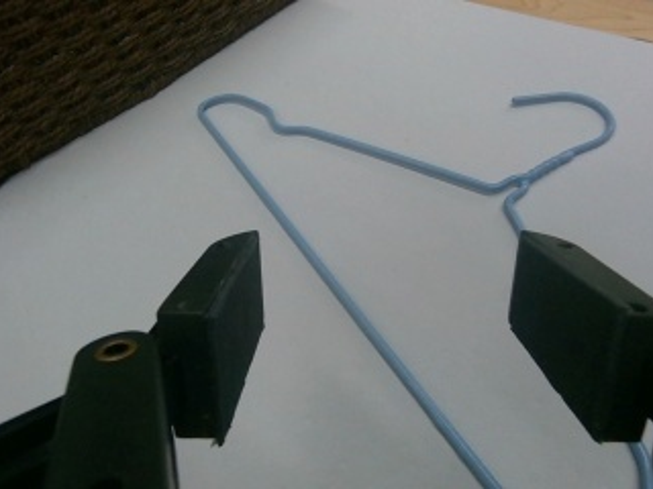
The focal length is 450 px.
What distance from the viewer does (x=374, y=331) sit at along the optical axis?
7.85 inches

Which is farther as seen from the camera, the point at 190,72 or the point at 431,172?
the point at 190,72

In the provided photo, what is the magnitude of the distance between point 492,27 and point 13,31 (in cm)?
32.2

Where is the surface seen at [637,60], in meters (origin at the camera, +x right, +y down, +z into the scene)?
(0.207, -0.123, 0.284)

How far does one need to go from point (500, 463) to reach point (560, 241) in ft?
0.352

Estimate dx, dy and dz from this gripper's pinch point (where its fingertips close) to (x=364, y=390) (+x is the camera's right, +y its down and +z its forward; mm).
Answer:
(2, 55, 74)

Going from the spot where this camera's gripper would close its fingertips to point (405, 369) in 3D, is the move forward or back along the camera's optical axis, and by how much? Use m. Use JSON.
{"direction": "forward", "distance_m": 0.075}

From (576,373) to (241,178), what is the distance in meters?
0.231

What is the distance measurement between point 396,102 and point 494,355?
0.601 ft

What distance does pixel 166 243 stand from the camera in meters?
0.254

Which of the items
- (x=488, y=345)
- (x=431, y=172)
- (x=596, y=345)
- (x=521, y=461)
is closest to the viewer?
(x=596, y=345)

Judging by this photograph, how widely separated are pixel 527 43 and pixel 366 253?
21.3 cm

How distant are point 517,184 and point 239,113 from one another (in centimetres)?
19.3

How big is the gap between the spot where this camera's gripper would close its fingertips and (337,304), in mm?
103

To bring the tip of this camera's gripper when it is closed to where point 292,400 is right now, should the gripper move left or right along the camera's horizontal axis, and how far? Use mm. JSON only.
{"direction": "left", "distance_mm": 28}

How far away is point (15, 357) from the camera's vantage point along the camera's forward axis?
8.87 inches

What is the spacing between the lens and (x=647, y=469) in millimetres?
150

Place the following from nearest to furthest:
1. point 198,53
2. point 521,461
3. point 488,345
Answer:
point 521,461, point 488,345, point 198,53

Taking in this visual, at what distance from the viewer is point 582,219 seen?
218mm

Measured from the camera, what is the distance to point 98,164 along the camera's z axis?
30.6 centimetres

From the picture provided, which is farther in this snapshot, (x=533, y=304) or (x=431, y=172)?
(x=431, y=172)

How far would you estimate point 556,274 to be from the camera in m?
0.084

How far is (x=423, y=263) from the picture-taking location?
0.218 metres

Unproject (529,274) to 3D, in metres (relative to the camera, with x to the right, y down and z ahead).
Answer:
(0.043, 0.006, 0.092)

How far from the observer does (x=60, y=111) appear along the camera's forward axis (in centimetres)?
30.9

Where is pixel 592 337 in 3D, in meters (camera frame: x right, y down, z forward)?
(0.045, 0.016, 0.073)

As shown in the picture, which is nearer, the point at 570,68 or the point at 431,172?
the point at 431,172
